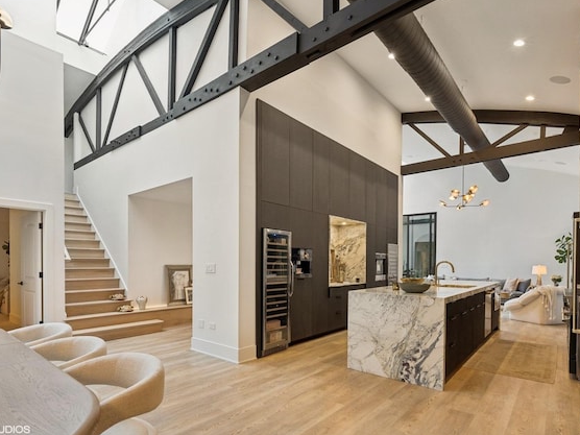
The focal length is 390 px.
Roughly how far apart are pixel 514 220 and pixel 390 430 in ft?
35.6

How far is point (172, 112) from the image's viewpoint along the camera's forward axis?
19.5 feet

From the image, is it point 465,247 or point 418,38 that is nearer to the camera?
point 418,38

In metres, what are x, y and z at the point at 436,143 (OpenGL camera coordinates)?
(3.68, 1.87, -9.88)

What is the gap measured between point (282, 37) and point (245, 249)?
3.18 m

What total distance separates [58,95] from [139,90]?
62.1 inches

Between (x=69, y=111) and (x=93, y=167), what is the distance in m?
2.86

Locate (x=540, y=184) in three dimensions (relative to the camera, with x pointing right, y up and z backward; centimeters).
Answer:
(728, 97, -1151)

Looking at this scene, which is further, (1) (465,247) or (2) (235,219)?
(1) (465,247)

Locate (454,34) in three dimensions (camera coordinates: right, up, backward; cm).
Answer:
(216, 241, -518)

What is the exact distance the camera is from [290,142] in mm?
5552

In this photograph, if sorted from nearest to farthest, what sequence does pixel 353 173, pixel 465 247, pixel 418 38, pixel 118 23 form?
pixel 418 38, pixel 353 173, pixel 118 23, pixel 465 247

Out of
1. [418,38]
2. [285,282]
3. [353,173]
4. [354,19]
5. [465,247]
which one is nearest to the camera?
[354,19]

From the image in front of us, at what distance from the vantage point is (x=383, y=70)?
706 cm

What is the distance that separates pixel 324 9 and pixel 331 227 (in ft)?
12.2

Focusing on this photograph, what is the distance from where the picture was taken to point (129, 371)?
1805mm

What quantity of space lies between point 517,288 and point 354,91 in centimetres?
771

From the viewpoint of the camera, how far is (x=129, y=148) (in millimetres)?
7010

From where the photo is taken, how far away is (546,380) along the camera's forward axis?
13.9 feet

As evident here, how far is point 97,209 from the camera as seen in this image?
26.5ft

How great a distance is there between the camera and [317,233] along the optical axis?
613 cm

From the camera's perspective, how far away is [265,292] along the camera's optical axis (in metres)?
5.00

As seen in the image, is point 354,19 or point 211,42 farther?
point 211,42
